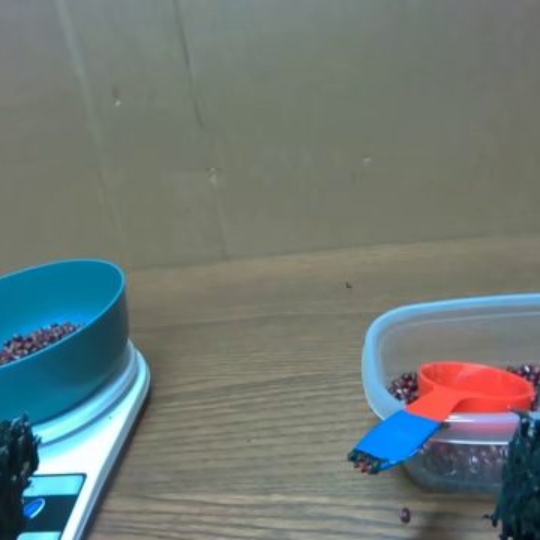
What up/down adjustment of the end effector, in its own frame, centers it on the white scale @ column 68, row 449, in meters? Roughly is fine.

Move the gripper 0.18 meters down.

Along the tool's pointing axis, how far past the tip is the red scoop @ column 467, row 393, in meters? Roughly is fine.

Around 0.14 meters forward.

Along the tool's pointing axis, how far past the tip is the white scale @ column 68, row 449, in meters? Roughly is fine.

Around 0.18 meters forward.

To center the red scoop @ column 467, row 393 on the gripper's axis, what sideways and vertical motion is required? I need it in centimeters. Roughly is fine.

You'd move 10 centimeters right and 10 centimeters down.

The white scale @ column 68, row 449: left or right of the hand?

Left, that's it.

